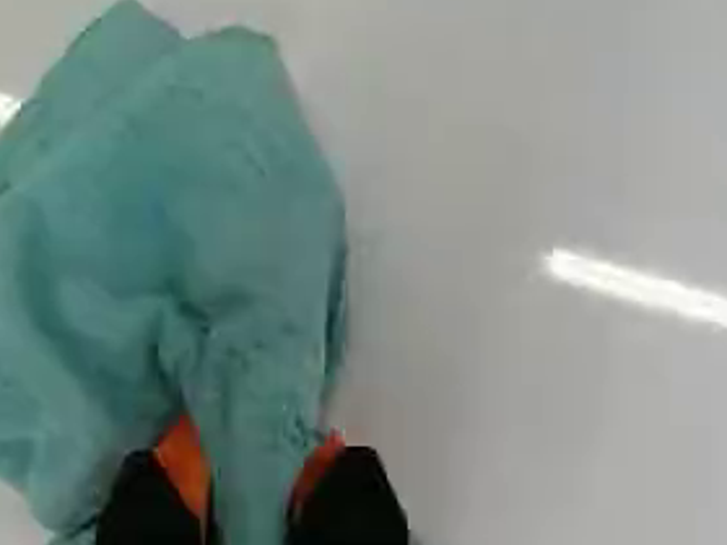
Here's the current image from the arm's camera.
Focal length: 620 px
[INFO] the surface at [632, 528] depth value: 21.9 cm.
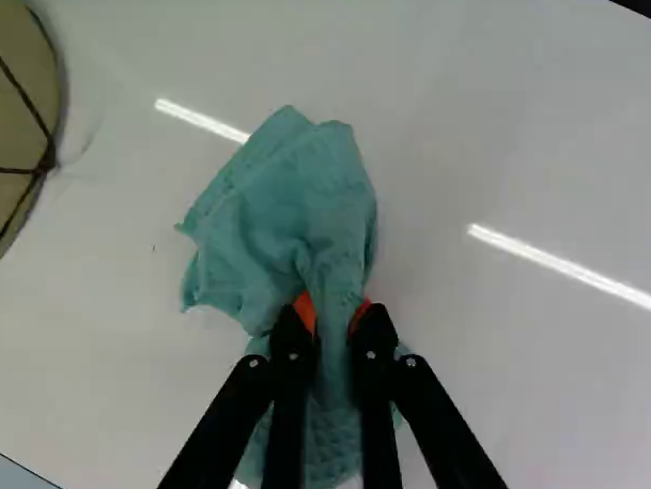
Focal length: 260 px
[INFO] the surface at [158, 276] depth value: 21.0 cm.
